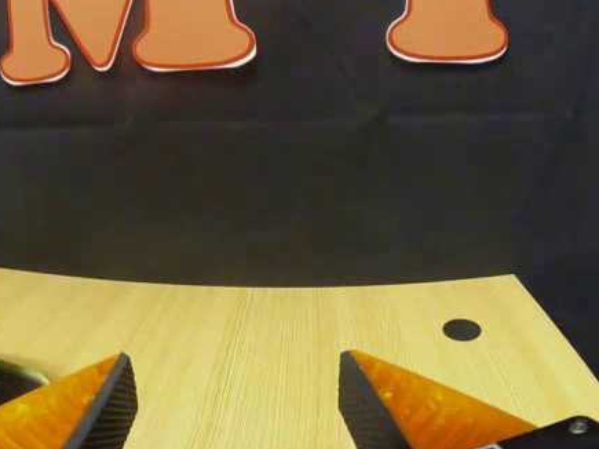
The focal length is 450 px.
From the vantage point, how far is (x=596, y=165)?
556 mm

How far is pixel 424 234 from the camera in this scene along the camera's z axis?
629 millimetres

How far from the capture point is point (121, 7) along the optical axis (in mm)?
446

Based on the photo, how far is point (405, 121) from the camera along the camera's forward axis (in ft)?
1.74

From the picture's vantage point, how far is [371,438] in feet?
0.40

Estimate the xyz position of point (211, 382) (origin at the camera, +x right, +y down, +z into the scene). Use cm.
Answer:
(-9.9, 22.0, 50.3)

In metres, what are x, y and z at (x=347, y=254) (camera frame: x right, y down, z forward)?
(0.071, 0.050, 0.649)

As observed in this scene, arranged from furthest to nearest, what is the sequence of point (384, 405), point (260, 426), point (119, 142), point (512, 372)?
point (119, 142), point (512, 372), point (260, 426), point (384, 405)

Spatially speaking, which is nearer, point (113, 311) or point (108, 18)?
point (108, 18)

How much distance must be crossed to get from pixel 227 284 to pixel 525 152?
1.612 ft

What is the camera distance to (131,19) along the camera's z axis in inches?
17.92

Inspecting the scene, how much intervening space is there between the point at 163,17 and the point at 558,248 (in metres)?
0.70

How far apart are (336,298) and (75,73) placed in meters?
0.53

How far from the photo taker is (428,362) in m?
0.53

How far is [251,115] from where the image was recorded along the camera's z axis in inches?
20.77

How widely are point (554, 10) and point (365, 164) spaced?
0.35 metres

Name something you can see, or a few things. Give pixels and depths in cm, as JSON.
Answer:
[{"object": "table", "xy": [252, 430], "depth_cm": 43.5}]

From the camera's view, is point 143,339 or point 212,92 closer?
point 212,92
